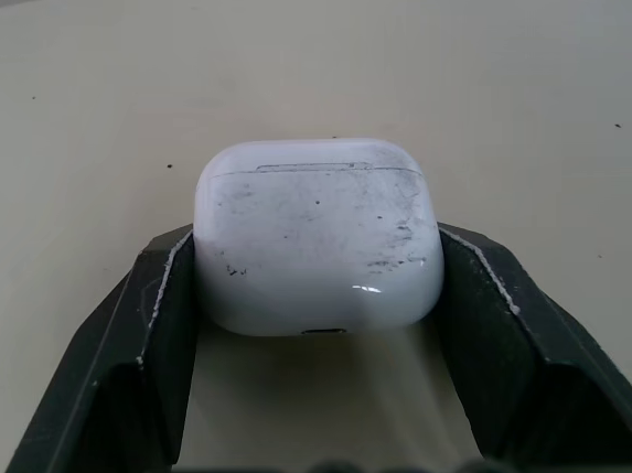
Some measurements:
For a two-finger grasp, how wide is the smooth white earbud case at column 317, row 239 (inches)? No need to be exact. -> The true width of the smooth white earbud case at column 317, row 239 is 2 inches.
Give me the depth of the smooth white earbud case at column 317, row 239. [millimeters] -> The smooth white earbud case at column 317, row 239 lies at roughly 80 millimeters from the camera.
